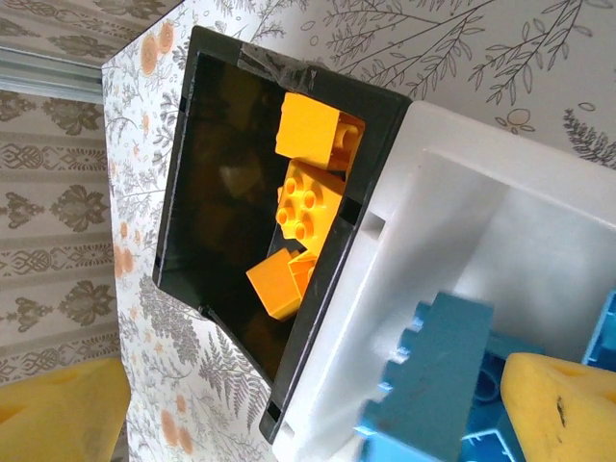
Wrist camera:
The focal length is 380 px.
black bin position in the image ... column 178, row 192
